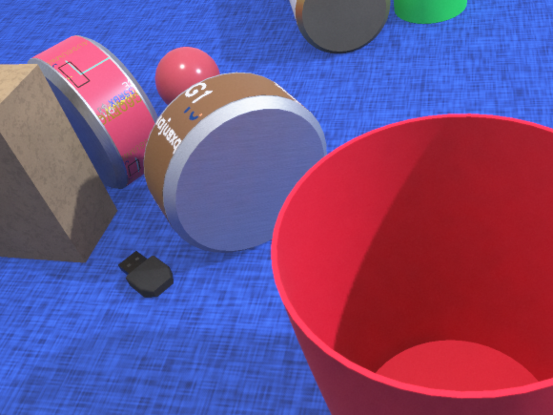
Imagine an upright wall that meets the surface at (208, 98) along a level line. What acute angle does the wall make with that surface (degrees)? 86
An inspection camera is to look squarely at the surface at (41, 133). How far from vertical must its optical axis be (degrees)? 90
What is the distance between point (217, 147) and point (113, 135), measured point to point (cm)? 8.3
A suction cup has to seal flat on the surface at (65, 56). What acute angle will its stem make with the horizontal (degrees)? 81
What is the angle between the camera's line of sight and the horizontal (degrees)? 42
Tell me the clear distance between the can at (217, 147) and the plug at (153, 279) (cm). 2.0
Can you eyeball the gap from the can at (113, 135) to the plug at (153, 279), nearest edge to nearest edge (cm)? 4.5
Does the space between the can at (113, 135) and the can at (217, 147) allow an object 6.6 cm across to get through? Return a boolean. False
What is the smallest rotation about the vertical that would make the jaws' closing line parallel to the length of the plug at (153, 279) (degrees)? 42
